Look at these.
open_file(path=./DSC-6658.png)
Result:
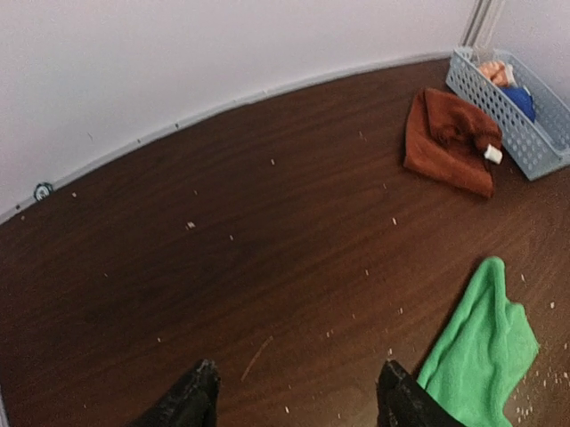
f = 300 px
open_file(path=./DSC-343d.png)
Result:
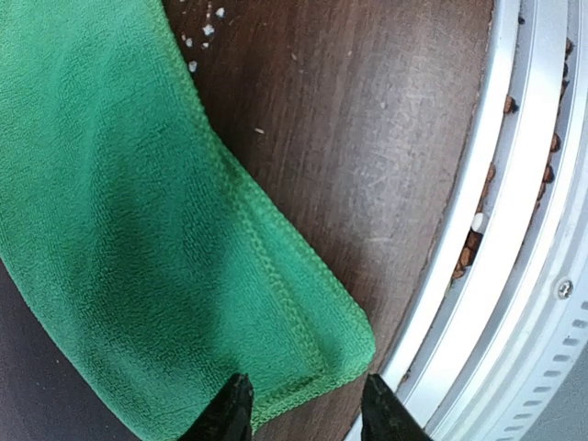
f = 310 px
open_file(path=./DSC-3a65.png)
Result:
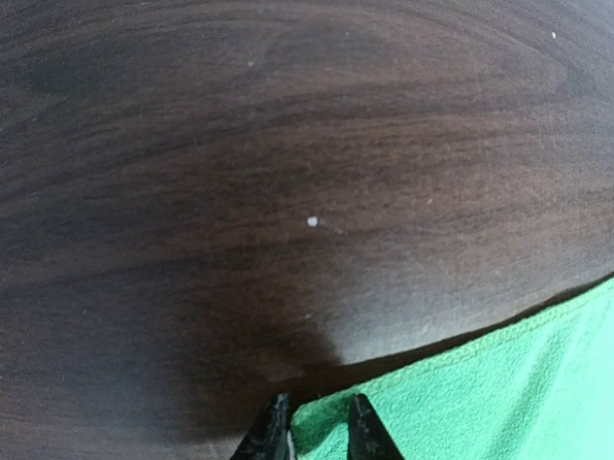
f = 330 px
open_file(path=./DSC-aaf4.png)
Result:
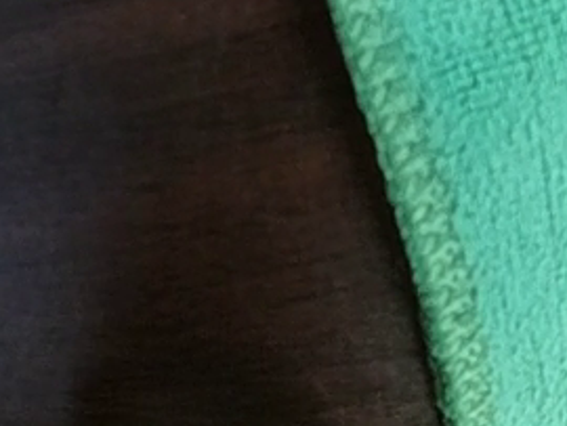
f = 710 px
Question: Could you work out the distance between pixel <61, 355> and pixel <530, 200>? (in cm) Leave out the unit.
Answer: 6.5

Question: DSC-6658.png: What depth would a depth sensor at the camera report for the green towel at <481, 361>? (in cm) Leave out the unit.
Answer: 26.0

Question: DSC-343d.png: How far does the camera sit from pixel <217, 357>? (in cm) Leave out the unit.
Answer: 11.3

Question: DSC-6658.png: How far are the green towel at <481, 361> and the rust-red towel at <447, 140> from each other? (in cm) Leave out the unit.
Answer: 30.8

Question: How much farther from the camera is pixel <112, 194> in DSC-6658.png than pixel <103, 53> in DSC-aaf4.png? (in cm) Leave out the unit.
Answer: 30.0

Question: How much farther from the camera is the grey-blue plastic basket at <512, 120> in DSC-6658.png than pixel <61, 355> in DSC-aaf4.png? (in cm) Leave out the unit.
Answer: 30.0

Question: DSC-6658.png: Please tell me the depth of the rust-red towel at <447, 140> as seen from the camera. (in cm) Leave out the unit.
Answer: 39.6

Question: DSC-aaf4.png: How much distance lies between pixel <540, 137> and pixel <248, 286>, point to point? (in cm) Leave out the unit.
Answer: 4.0

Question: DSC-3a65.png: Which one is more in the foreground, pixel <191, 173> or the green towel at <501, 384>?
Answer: pixel <191, 173>

